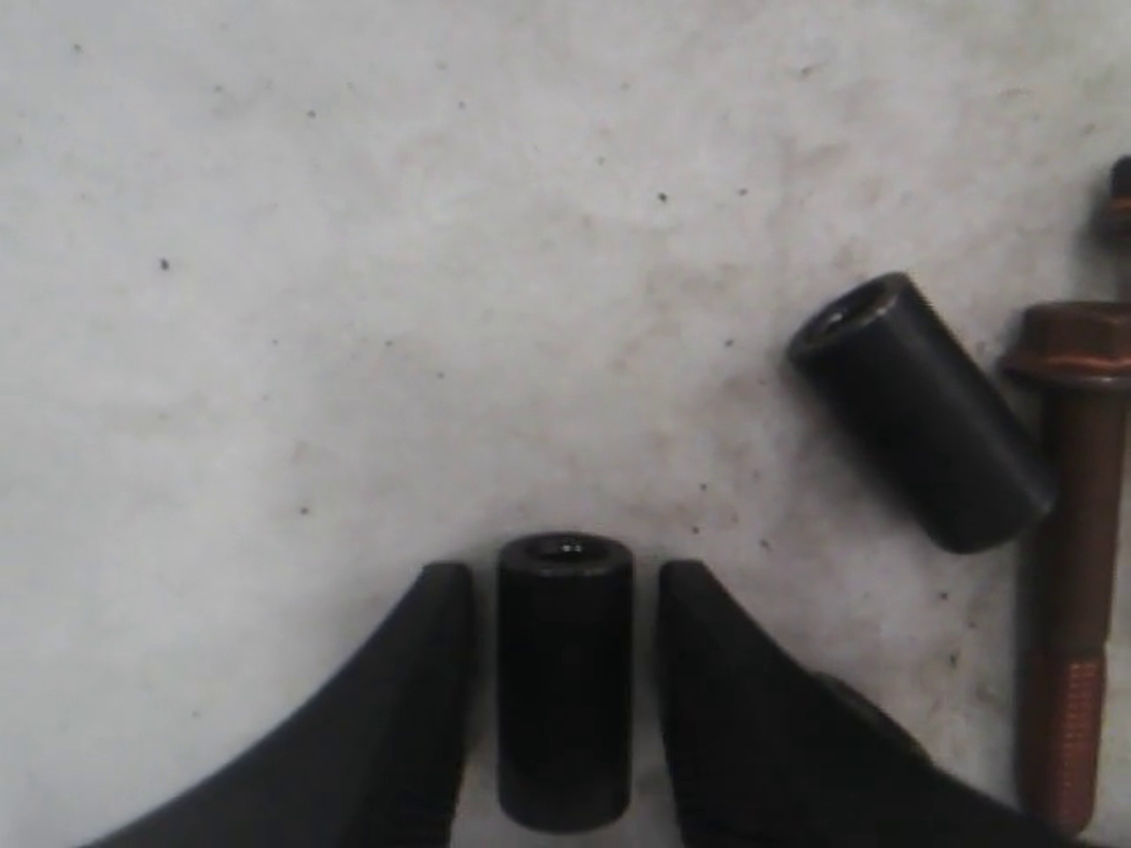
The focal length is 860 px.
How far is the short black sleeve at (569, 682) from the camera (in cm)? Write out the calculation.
True size ≈ 1.7 cm
Opposite edges: (497, 682), (631, 682)
Size in the image = 631 − 497 = 134 px
Distance from the camera = focal length × true size ÷ size in the image = 860 × 1.7 ÷ 134 = 10.9 cm
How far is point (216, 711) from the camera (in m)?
0.123
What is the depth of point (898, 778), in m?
0.069
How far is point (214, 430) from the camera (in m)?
0.118
